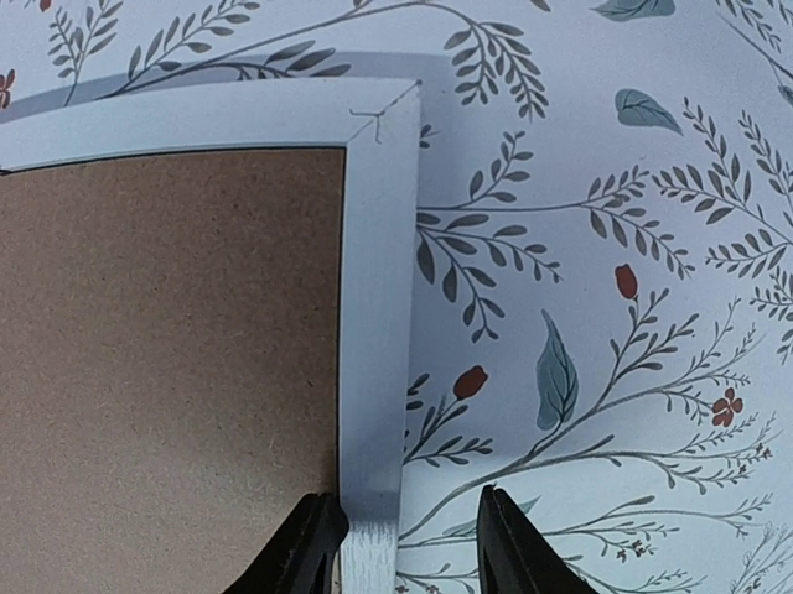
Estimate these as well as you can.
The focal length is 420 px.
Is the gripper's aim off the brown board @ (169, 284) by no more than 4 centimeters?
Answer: no
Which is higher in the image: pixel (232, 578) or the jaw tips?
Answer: the jaw tips
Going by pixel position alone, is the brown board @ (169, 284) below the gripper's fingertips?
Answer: no
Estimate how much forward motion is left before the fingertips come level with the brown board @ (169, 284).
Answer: 22 millimeters
